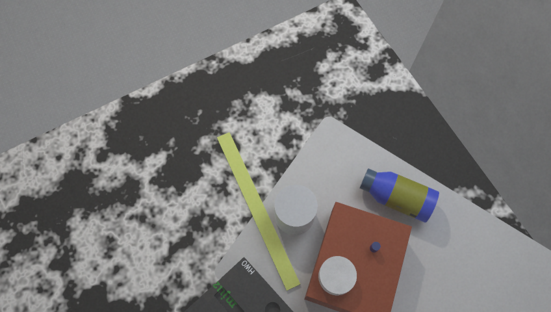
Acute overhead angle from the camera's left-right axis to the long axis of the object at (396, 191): 25 deg
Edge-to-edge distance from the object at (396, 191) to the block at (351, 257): 2.1cm
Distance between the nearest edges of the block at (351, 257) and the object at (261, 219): 1.1cm
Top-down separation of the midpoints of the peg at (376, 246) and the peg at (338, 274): 5.9cm
